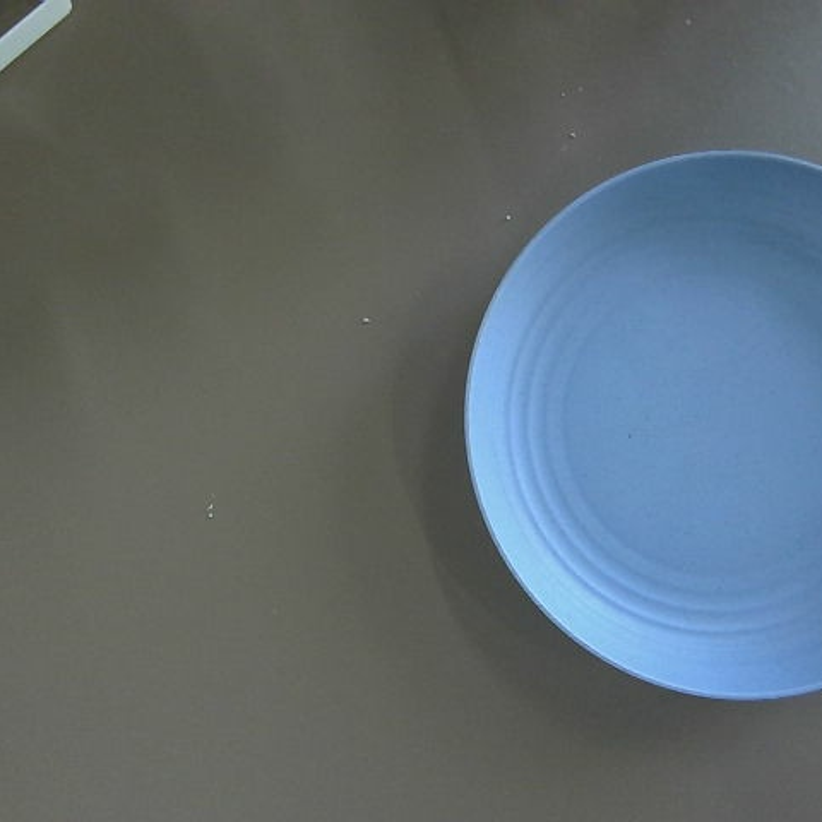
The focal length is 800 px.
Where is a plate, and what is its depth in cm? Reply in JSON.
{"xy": [711, 386], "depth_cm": 34.8}
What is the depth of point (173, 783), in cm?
33.3
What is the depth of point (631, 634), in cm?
33.0
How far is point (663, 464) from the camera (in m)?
0.345
